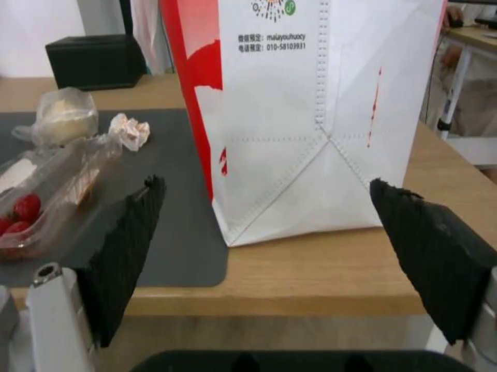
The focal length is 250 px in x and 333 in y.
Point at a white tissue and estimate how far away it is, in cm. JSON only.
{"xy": [133, 133], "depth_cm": 46.2}
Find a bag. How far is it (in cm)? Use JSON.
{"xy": [303, 91], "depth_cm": 23.0}
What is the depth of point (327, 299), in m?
0.25
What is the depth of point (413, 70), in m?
0.23
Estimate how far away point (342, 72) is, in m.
0.23
